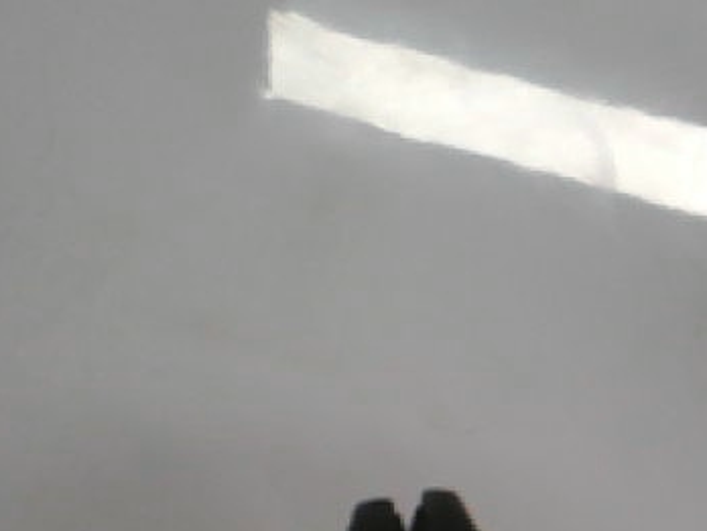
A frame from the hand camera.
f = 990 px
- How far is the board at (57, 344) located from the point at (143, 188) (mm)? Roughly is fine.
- 36 mm
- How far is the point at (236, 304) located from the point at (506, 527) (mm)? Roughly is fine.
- 72 mm
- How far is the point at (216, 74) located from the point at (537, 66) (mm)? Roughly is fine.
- 72 mm
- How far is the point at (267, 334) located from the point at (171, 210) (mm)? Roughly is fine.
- 33 mm
